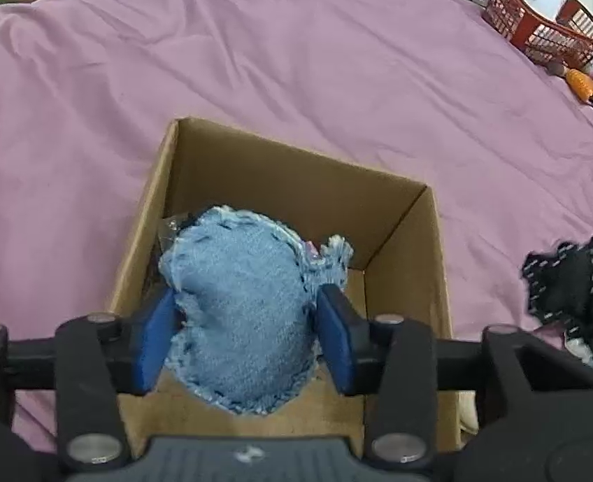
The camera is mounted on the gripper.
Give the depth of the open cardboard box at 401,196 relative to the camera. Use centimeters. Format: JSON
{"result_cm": 29.2}
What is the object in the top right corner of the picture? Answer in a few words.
A red basket
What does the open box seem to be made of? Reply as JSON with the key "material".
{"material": "cardboard"}
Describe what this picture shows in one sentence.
A gripper with blue pads holds a stitched blue denim object over an open cardboard box on a pinkish-purple cloth, with a red basket and a black item with white stitching off to the right.
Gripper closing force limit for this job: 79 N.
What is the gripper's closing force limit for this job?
The gripper's closing force limit is 79 N.
